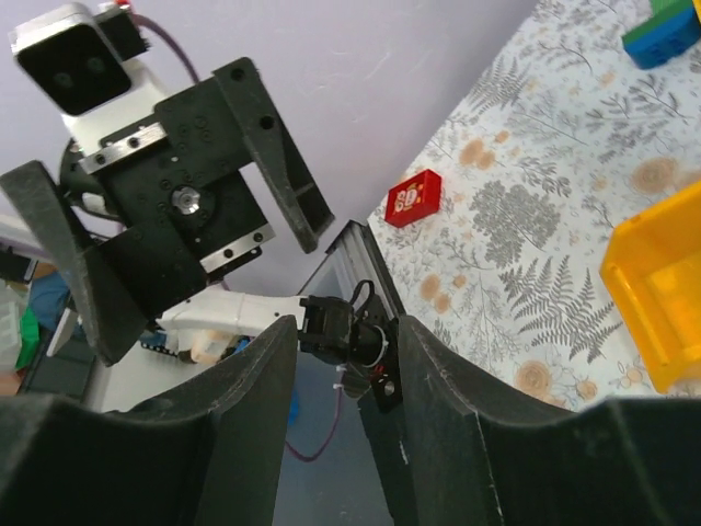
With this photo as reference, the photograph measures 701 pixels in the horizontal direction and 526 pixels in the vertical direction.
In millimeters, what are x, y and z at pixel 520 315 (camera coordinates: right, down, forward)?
(194, 54, 489)

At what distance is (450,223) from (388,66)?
0.289 meters

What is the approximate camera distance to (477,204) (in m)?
0.612

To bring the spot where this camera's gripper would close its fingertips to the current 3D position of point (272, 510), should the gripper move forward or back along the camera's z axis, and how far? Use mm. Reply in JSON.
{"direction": "back", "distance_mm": 41}

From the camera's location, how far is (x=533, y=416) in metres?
0.066

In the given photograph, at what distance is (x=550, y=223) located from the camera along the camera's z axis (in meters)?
0.502

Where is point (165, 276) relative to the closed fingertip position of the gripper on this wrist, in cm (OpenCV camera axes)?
(-10.3, -1.5, 9.2)

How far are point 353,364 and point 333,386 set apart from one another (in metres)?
0.061

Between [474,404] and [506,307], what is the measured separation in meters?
0.466

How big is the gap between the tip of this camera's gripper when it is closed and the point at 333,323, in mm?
436

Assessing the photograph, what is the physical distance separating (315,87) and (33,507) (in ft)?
2.444

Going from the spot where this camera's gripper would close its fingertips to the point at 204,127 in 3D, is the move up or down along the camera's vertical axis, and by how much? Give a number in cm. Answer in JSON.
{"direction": "up", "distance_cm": 9.7}

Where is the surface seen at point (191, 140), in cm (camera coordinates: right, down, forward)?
(-8.8, -7.0, 23.6)

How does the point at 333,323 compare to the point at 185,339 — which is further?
the point at 185,339

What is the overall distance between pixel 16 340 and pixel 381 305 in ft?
7.710

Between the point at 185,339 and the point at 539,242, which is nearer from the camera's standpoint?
the point at 539,242

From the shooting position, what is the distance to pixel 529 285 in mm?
494

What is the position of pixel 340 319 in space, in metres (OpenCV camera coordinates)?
(-0.015, 0.071, 0.586)

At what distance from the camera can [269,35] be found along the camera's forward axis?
645 mm

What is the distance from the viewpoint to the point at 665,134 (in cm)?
42.7

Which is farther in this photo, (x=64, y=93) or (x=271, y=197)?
(x=271, y=197)

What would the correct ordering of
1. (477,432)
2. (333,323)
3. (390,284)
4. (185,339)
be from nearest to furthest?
1. (477,432)
2. (333,323)
3. (390,284)
4. (185,339)

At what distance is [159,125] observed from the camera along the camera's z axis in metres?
0.238

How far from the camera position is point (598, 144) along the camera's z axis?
0.485 meters

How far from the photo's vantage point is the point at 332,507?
0.630m

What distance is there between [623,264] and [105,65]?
1.355 feet

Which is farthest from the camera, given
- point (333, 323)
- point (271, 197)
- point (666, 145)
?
point (271, 197)
